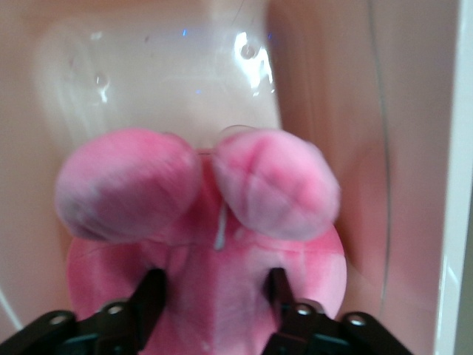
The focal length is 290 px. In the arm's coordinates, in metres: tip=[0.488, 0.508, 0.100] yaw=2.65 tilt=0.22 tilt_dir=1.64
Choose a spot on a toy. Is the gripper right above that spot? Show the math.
Toy: pixel (222, 252)
Where the gripper would land: (219, 282)
Offset right in the picture ≈ 0.002 m
Offset up in the picture ≈ 0.024 m
Picture right, in the arm's axes = (cos(yaw), sin(yaw)) = (cos(2.65), sin(2.65)) = (-0.882, 0.472)
Picture up, in the arm's axes = (-sin(yaw), cos(yaw)) = (-0.472, -0.882)
Move = offset right · picture right + offset up · picture up = 0.002 · (-0.882, 0.472) + 0.024 · (-0.472, -0.882) = (-0.013, -0.020) m
New position = tip + move = (0.488, 0.508) + (-0.013, -0.020) = (0.475, 0.488) m
Distance to move = √((-0.013)² + (-0.020)²) = 0.024 m
Lined up (within 0.02 m)? 0.024 ≥ 0.02, so no
